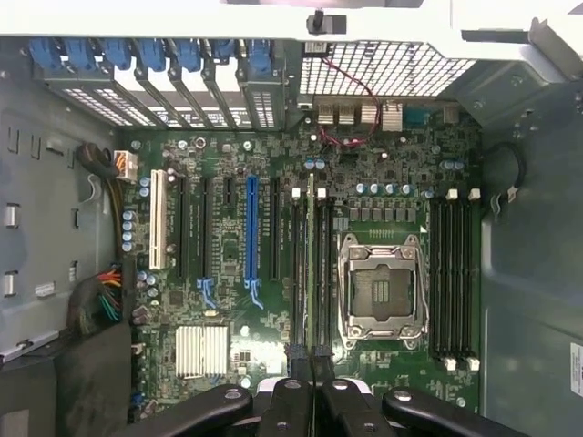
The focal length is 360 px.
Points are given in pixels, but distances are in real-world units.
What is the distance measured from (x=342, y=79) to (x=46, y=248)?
9.17 inches

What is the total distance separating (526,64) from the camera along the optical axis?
7.65 inches

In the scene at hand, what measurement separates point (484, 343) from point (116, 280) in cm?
32.5

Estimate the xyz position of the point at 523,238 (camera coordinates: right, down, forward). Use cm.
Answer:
(18.1, 1.3, 27.6)

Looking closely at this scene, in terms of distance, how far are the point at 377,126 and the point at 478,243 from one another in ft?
0.468

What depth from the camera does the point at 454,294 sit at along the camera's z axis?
1.056 ft

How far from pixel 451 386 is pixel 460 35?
0.290 m

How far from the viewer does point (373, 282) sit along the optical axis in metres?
0.322

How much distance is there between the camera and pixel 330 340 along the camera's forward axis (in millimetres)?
321

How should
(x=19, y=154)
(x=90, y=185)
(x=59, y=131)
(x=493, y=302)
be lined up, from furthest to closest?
(x=493, y=302) > (x=90, y=185) > (x=59, y=131) > (x=19, y=154)

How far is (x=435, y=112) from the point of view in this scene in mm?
318

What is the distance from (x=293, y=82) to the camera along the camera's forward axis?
0.266m

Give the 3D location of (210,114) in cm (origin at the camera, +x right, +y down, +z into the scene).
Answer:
(-6.2, -8.5, 28.0)

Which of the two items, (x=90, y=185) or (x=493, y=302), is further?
(x=493, y=302)

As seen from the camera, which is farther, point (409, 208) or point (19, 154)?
point (409, 208)

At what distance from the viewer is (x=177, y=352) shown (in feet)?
1.017

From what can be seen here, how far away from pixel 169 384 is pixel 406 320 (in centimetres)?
22.1

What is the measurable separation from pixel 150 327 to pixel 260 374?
4.22 inches

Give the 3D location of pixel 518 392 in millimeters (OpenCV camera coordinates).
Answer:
(177, 132, 274)

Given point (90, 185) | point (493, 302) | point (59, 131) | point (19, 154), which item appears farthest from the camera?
point (493, 302)

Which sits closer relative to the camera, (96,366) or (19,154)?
(19,154)

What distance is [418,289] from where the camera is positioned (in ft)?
1.064

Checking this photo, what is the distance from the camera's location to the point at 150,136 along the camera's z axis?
0.325 m
